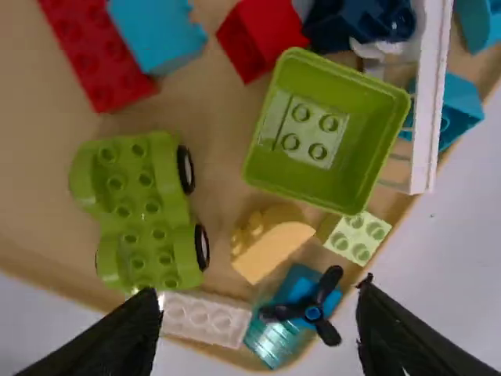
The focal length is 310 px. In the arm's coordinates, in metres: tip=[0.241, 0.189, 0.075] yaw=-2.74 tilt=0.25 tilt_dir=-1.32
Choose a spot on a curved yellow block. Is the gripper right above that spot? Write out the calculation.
Curved yellow block: pixel (274, 233)
Spot straight below the gripper: (252, 219)
Error right in the picture ≈ 0.011 m
Error up in the picture ≈ -0.004 m
Picture right, in the arm's axes = (cos(yaw), sin(yaw)) = (cos(-2.74), sin(-2.74)) = (-0.920, -0.391)
Picture up, in the arm's axes = (-sin(yaw), cos(yaw)) = (0.391, -0.920)
Move = error right × picture right + error up × picture up = 0.011 × (-0.920, -0.391) + (-0.004) × (0.391, -0.920) = (-0.012, -0.001) m
Goal = tip + move = (0.241, 0.189) + (-0.012, -0.001) = (0.229, 0.188) m
Distance to move = √((-0.012)² + (-0.001)²) = 0.012 m
Lined up (within 0.02 m)? 0.012 < 0.02, so yes
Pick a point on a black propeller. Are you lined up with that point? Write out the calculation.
Black propeller: pixel (308, 309)
Spot straight below the gripper: (252, 219)
Error right in the picture ≈ 0.034 m
Error up in the picture ≈ -0.058 m
Picture right, in the arm's axes = (cos(yaw), sin(yaw)) = (cos(-2.74), sin(-2.74)) = (-0.920, -0.391)
Picture up, in the arm's axes = (-sin(yaw), cos(yaw)) = (0.391, -0.920)
Move = error right × picture right + error up × picture up = 0.034 × (-0.920, -0.391) + (-0.058) × (0.391, -0.920) = (-0.054, 0.040) m
Goal = tip + move = (0.241, 0.189) + (-0.054, 0.040) = (0.187, 0.229) m
Distance to move = √((-0.054)² + 0.040²) = 0.067 m
Lined up (within 0.02 m)? 0.067 ≥ 0.02, so no
